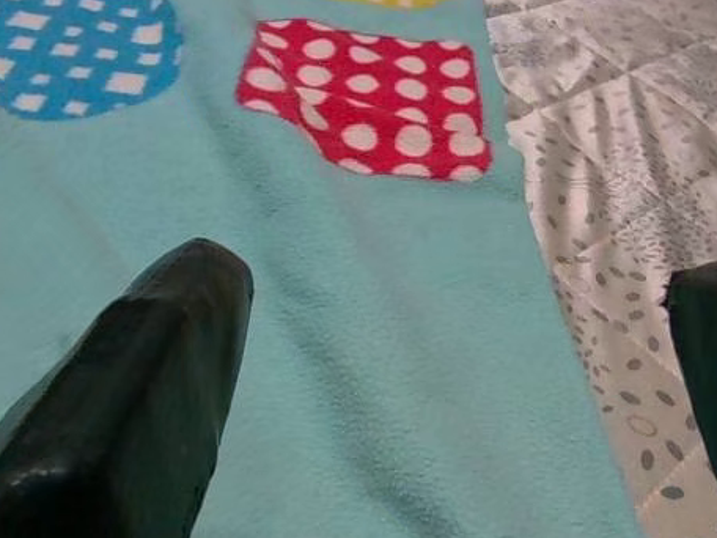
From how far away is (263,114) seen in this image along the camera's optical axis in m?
0.297

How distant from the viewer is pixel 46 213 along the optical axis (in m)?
0.260

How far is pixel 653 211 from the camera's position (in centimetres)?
32.7

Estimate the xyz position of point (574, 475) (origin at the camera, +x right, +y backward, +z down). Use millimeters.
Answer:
(75, -218, 72)

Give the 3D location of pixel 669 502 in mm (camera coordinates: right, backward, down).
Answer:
(109, -218, 82)

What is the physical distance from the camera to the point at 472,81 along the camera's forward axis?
0.375 meters

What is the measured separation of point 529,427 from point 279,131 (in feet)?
0.556

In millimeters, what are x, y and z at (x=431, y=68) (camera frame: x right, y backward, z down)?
(44, -377, -120)

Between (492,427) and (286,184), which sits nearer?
(492,427)

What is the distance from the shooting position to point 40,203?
26.3 centimetres

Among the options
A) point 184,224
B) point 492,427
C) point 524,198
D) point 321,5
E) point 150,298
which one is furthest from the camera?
point 321,5

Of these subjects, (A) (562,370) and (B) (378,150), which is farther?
(B) (378,150)

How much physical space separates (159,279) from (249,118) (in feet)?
0.757

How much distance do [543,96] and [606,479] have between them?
0.812 feet

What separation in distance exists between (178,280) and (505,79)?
351 mm

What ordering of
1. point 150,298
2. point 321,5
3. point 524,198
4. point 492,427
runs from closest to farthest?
1. point 150,298
2. point 492,427
3. point 524,198
4. point 321,5

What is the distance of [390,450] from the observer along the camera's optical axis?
0.696 feet

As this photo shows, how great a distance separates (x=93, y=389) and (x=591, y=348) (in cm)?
23.2

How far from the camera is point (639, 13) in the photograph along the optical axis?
485 millimetres

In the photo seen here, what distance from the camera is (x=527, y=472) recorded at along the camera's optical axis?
8.51 inches

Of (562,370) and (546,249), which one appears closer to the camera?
(562,370)

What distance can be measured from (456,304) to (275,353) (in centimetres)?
7.7

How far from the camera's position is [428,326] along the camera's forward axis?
249mm
